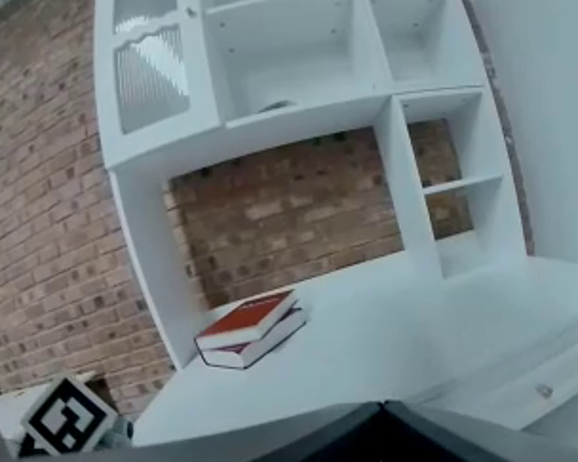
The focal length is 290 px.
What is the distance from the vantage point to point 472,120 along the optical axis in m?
0.70

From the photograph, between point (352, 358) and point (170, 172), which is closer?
point (352, 358)

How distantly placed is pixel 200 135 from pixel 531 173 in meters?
1.11

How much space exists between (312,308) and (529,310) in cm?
57.6

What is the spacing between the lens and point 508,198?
62.7 centimetres

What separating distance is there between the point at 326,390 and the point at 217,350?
0.31 meters

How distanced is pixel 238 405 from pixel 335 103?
0.65 m

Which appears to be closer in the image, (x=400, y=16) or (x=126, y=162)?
(x=126, y=162)

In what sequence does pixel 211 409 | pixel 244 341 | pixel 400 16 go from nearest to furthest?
pixel 211 409 < pixel 244 341 < pixel 400 16

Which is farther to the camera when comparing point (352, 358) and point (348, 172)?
point (348, 172)

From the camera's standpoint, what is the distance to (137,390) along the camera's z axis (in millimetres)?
1023

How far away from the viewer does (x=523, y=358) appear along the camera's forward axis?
0.29m

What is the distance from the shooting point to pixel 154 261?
761mm

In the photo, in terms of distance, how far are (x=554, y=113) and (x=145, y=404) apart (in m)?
1.80

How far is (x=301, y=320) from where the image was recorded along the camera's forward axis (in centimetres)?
72.4

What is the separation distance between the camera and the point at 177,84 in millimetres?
667

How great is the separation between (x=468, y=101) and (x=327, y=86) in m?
0.43

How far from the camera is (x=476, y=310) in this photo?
44.6cm

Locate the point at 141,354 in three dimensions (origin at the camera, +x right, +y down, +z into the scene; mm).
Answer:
(-560, 429, 1016)

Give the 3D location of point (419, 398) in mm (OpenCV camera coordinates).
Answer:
(152, 212, 298)

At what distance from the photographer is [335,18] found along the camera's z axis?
758mm

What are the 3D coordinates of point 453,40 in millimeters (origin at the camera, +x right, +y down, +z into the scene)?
(433, -577, 673)

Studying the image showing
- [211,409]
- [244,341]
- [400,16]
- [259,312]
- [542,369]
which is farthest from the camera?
[400,16]
